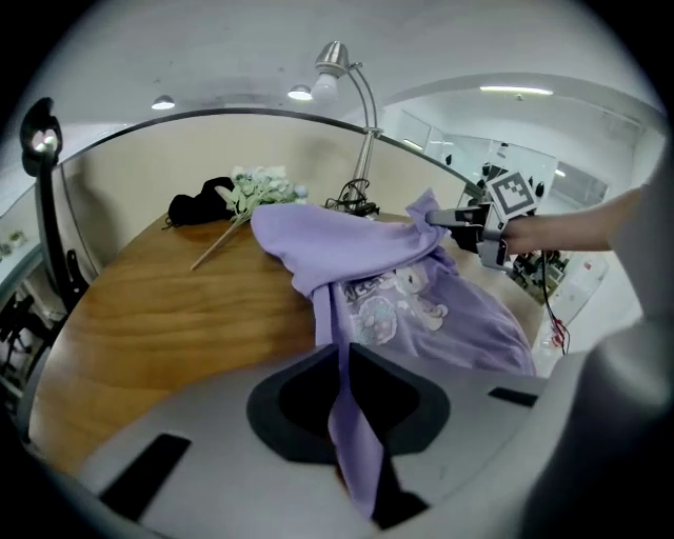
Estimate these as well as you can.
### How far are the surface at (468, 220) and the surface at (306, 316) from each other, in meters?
0.29 m

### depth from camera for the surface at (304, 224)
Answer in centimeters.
21 cm

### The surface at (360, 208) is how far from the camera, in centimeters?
37 cm

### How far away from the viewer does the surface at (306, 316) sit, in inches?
6 in

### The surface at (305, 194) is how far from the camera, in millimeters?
347 mm

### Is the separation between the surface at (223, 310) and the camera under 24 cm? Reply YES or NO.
YES

